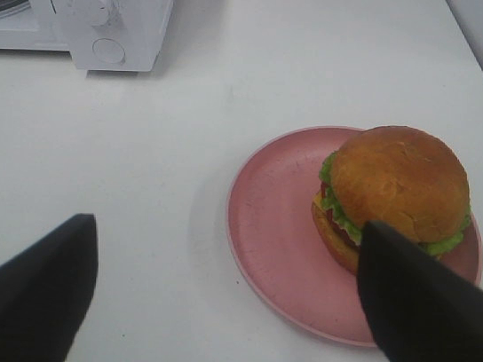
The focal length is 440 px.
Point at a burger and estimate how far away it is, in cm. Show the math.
Location: (398, 180)
Edges: (311, 210), (468, 182)
Span in pixels = sqrt((468 - 311)^2 + (210 - 182)^2) = 159 px
Physical span ≈ 11.1 cm
Depth = focal length * physical span / span in pixels = 440 * 11.1 / 159 = 30.7 cm
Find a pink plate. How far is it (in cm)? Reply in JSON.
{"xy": [274, 219], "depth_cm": 38.1}
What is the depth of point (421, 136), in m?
0.32
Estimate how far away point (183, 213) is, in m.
0.41
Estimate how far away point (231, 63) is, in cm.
55.5
